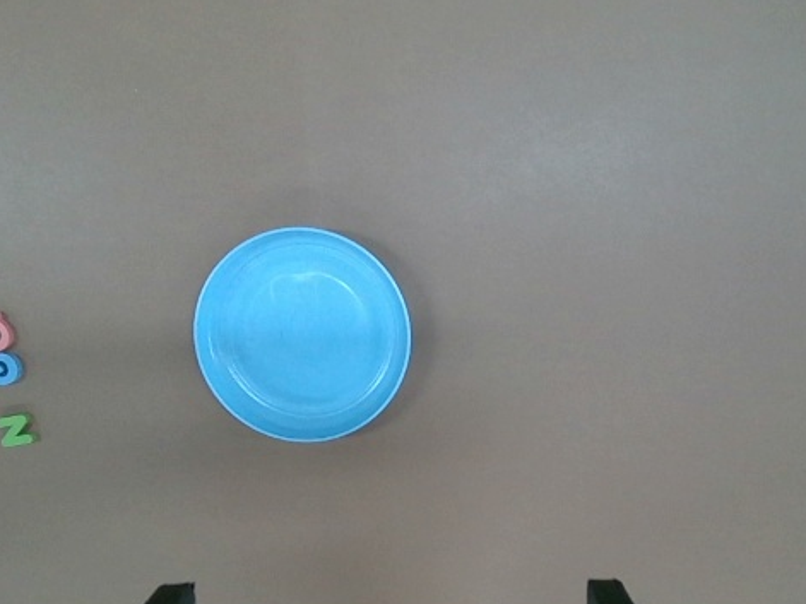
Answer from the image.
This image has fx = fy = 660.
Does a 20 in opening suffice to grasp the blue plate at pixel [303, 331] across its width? yes
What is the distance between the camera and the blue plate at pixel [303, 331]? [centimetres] ~62.1 cm
